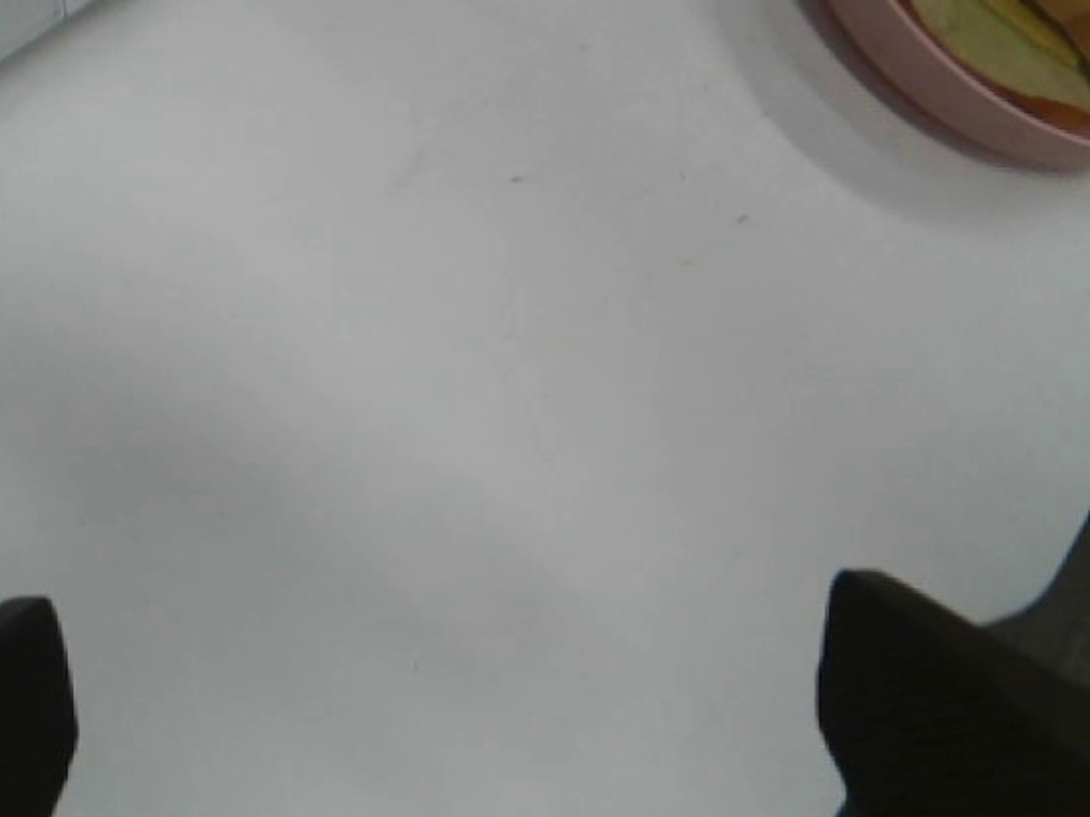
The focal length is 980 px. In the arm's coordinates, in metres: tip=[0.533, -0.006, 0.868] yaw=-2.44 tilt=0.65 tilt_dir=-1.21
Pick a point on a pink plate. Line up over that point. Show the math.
Pink plate: at (1017, 134)
Where the gripper would land: (305, 684)
Gap right in the image ≈ 0.233 m
Gap up in the image ≈ 0.186 m
Image right, in the arm's axes = (cos(yaw), sin(yaw)) = (cos(-2.44), sin(-2.44)) = (-0.764, -0.645)
Image up, in the arm's axes = (-sin(yaw), cos(yaw)) = (0.645, -0.764)
Move = gap right × image right + gap up × image up = 0.233 × (-0.764, -0.645) + 0.186 × (0.645, -0.764) = (-0.058, -0.292) m
New position = tip + move = (0.533, -0.006) + (-0.058, -0.292) = (0.475, -0.298) m
Distance to move = √((-0.058)² + (-0.292)²) = 0.298 m
Lined up to begin with (within 0.02 m)? 0.298 ≥ 0.02, so no
